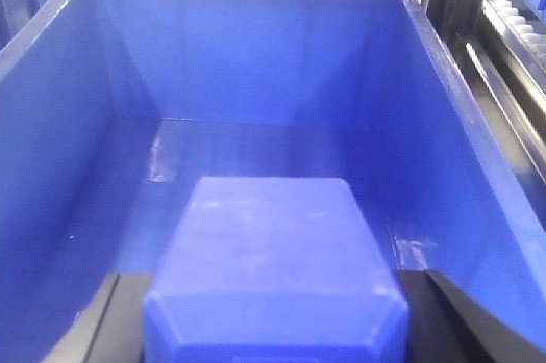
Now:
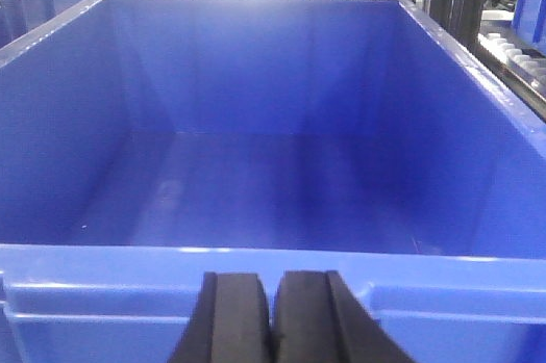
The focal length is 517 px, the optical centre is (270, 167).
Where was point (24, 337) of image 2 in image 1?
out of view
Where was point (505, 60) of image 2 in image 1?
[505, 33]
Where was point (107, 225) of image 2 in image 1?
[94, 237]
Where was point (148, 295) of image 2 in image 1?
out of view
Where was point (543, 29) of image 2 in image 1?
out of view
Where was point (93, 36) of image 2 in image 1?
[74, 30]
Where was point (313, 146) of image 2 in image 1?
[303, 141]
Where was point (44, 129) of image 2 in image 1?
[25, 155]
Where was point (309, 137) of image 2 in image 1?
[300, 129]
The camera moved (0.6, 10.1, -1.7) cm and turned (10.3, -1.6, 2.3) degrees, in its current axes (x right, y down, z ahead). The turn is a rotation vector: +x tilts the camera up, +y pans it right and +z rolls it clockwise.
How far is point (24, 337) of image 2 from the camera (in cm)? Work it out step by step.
Same point in image 1: out of view, so can't triangulate
Depth by eye ≈ 18.6 cm
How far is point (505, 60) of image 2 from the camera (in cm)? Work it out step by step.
Same point in image 1: (505, 33)
Lens distortion: small
With the camera's turn undone = (505, 33) rotated by (-10.3, 1.6, -2.3) degrees = (511, 118)
Parallax in y = 118 - 60 = 58 px
Pixels from centre = 118 - 167 = -49 px
Depth = (focal length · move down - pixels from centre · move ahead) / parallax = (517 · 10.1 - (-49) · (-1.7)) / 58 = (5221.7 - 83.3) / 58 = 5138.4 / 58 = 88.6 cm
